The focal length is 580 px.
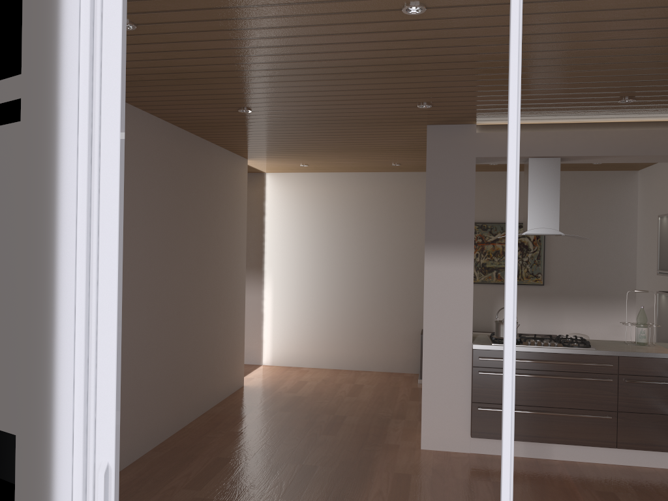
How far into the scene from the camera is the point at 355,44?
9.61 feet

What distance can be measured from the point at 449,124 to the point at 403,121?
0.40 metres

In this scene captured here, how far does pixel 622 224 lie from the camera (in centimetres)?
727

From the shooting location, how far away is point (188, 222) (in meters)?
5.31

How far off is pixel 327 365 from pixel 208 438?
10.2 feet

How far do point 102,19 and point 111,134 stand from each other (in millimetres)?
319

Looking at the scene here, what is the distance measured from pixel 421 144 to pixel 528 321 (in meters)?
3.12

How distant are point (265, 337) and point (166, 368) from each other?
324 centimetres

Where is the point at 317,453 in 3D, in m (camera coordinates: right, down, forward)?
(-0.13, 1.64, 4.68)

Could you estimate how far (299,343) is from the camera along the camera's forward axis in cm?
803

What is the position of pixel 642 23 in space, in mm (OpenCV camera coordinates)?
(1390, -1020, 2604)

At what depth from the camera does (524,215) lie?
489 centimetres

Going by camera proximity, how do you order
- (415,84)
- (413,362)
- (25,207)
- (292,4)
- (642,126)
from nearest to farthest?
(25,207) < (292,4) < (415,84) < (642,126) < (413,362)

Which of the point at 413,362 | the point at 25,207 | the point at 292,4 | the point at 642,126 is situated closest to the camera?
the point at 25,207

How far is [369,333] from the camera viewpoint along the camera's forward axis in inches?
309

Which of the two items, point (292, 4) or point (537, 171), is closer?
point (292, 4)

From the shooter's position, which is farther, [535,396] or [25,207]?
[535,396]

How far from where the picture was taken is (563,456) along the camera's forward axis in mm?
4620

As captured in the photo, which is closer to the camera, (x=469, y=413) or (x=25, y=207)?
(x=25, y=207)

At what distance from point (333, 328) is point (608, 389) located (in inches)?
160

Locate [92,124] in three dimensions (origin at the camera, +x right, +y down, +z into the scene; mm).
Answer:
(-665, -345, 1591)

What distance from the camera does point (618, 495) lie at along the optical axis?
157 inches

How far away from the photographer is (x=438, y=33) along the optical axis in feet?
9.08
